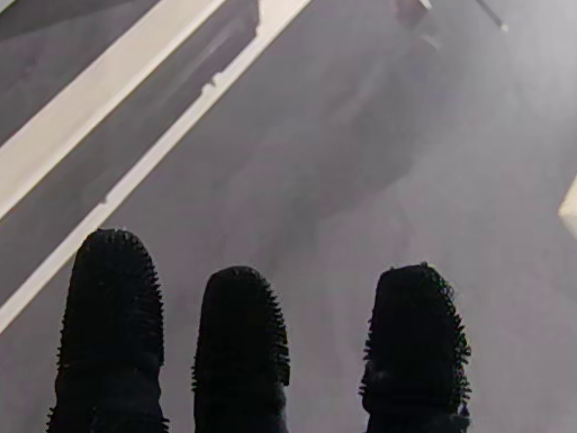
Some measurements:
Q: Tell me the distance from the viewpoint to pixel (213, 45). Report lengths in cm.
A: 63.3 cm
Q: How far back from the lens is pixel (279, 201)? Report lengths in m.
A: 0.630 m
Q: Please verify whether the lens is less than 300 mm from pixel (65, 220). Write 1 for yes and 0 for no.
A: 0
